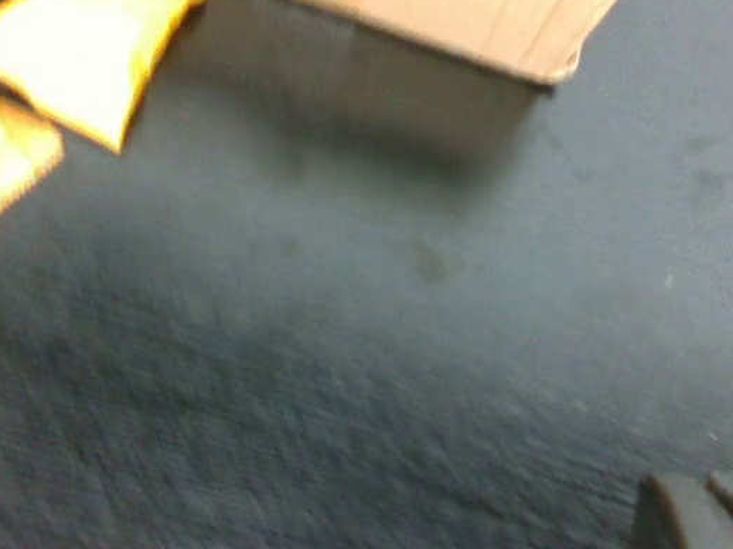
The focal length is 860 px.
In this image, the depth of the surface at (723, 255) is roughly 428 millimetres.
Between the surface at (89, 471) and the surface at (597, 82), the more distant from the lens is the surface at (597, 82).
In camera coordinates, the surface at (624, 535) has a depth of 377 millimetres.
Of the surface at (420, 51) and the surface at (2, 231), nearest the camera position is the surface at (2, 231).
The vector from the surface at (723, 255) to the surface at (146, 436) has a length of 288 millimetres.
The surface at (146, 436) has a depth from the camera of 360 millimetres.
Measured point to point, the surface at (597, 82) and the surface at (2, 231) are 296 millimetres apart.
